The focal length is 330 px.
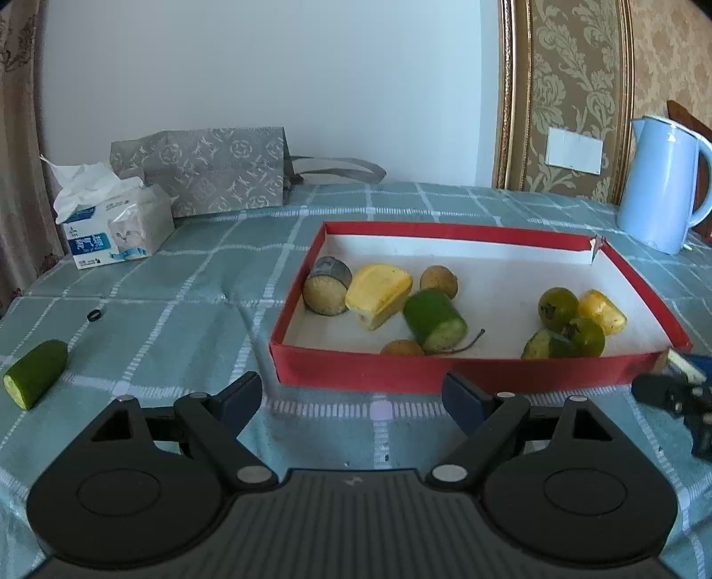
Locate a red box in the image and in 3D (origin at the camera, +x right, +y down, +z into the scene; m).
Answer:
[400, 369], at (0.025, 0.039, 0.172)

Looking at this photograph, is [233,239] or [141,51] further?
[141,51]

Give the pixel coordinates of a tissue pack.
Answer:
(116, 222)

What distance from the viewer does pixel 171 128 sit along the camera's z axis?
650 millimetres

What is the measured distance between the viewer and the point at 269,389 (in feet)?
0.631

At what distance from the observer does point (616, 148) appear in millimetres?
578

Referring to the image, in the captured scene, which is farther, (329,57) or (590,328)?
(329,57)

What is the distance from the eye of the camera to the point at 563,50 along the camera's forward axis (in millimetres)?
472

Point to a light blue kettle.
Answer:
[658,187]

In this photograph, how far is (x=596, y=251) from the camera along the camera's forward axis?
0.310 m

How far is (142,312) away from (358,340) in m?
0.197

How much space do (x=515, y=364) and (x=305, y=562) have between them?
15.7 cm

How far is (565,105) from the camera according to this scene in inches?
21.42

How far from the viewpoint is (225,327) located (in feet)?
0.795

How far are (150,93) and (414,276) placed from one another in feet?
2.608

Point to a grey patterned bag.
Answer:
(200,171)

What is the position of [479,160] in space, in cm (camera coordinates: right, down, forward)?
(29.9, -32.2, 70.2)

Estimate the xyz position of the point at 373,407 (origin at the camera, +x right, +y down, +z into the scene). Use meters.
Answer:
(0.011, 0.064, 0.184)

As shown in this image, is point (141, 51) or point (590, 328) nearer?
point (590, 328)

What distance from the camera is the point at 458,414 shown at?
0.380 feet

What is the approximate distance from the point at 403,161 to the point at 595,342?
2.099ft

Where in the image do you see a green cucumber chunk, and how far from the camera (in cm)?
[434,319], 20.4 cm

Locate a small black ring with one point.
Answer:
(94, 315)
